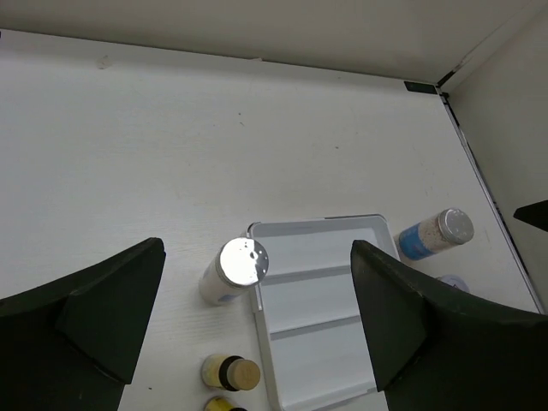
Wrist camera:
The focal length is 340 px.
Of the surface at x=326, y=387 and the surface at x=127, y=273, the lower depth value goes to the surface at x=127, y=273.
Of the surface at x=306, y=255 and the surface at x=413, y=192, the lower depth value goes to the surface at x=306, y=255.
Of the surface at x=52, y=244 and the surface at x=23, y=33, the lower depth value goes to the surface at x=52, y=244.
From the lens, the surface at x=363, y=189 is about 68.1 cm away.
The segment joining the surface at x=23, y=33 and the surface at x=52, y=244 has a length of 38.2 cm.
